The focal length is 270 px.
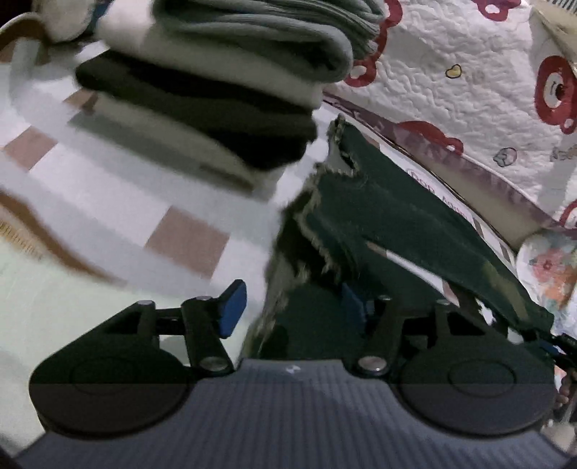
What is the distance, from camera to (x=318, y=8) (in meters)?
0.170

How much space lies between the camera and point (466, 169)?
0.621 meters

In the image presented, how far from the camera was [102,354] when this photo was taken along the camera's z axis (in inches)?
2.14

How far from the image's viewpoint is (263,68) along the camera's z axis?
0.707 ft

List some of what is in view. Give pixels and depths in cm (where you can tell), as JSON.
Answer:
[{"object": "dark green garment", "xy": [397, 216]}, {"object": "checked bed sheet", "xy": [108, 201], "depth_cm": 21.3}, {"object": "floral pillow", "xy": [548, 266]}]

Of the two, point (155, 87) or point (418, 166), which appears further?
point (418, 166)

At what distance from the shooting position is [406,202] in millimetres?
431

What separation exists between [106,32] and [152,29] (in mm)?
67

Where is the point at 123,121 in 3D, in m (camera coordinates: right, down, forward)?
(-0.201, -0.127, 0.258)

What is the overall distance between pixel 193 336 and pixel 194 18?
0.245 metres

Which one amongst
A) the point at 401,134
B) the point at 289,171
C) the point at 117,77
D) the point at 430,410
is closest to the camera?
the point at 430,410

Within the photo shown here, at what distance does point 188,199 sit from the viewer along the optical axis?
0.852 ft

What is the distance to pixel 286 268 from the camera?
0.262 m

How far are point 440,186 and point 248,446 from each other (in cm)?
71.3

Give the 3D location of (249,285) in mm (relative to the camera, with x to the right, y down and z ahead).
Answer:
(-38, 52, 240)

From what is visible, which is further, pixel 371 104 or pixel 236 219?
pixel 371 104

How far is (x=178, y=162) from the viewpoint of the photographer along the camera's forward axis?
0.278 meters

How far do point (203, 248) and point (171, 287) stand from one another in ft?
0.164
